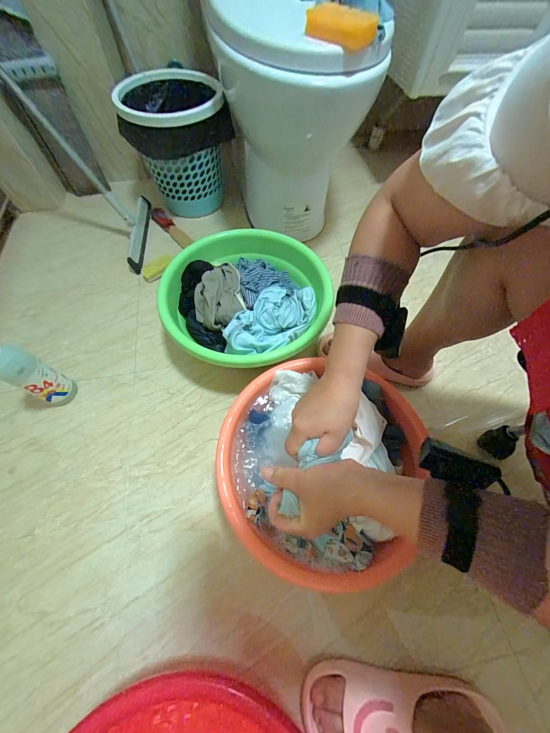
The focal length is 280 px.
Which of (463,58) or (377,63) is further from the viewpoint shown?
(463,58)

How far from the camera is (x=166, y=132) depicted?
2.121 ft

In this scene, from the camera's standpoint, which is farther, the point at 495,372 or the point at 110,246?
the point at 110,246

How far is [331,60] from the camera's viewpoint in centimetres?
43.3

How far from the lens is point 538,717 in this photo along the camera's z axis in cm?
38.4

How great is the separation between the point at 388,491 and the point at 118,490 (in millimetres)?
482

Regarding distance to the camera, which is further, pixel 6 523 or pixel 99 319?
pixel 99 319

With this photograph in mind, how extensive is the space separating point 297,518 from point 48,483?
499 mm

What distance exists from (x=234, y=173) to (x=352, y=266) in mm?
669

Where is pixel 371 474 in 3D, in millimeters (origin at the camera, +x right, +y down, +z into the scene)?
(106, 118, 301)

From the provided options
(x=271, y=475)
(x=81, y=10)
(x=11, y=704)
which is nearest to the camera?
(x=271, y=475)

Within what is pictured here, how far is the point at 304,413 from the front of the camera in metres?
0.341

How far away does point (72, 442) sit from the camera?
0.553m

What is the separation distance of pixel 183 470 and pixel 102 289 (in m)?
0.533

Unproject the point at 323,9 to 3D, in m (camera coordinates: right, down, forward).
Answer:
(0.076, -0.560, 0.431)

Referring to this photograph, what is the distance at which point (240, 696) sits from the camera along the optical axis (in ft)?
1.022

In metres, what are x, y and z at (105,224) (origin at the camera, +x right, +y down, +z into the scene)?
(-0.519, -0.435, 0.841)

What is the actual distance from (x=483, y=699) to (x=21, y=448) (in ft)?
2.823

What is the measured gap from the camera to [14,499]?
0.502 meters

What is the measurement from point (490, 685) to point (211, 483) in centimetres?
51.4

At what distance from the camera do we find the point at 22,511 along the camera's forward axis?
49.3 cm

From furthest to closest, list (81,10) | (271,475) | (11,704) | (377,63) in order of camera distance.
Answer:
1. (81,10)
2. (377,63)
3. (11,704)
4. (271,475)

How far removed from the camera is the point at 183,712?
1.034 feet
